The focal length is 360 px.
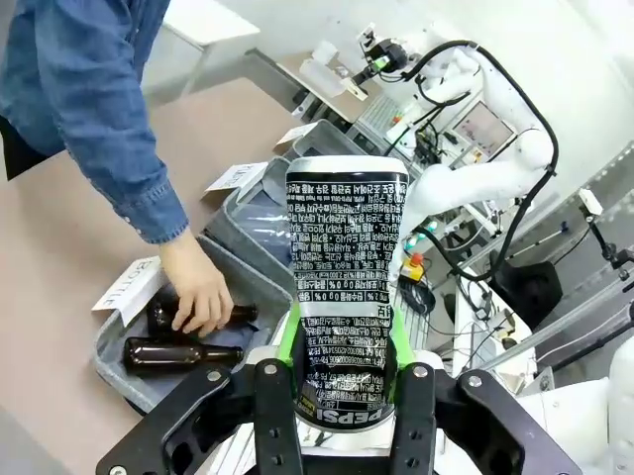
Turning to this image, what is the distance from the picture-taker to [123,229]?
23.87 inches

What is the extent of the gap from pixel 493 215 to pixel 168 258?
2428mm

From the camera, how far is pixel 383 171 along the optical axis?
11.6cm

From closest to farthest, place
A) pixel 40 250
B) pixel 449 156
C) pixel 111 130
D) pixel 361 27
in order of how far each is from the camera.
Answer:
1. pixel 111 130
2. pixel 40 250
3. pixel 449 156
4. pixel 361 27

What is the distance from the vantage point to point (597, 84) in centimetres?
245.3

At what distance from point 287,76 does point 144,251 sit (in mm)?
3371

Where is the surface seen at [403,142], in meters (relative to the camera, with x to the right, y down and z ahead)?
(0.523, -0.610, 2.071)

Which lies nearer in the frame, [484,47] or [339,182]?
[339,182]

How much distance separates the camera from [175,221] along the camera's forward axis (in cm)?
48.1

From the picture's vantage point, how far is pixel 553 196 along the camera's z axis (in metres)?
3.295

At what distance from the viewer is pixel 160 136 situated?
2.614 feet

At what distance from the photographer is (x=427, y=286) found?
130.6cm

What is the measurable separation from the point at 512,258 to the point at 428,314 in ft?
9.925

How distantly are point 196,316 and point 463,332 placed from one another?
925 mm

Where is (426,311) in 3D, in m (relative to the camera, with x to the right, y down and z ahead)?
(0.389, 0.243, 1.224)

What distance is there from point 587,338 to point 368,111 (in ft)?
8.119

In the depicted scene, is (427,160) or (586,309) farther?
(427,160)

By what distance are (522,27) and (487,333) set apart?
2.939m

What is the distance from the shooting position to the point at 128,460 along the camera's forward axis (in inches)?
2.72

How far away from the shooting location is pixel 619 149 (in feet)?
8.830

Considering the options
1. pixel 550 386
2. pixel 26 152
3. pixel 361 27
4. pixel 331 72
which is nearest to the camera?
pixel 26 152

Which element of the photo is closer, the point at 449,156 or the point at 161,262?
the point at 161,262

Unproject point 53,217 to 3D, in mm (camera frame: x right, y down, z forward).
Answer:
(-472, -46, 523)
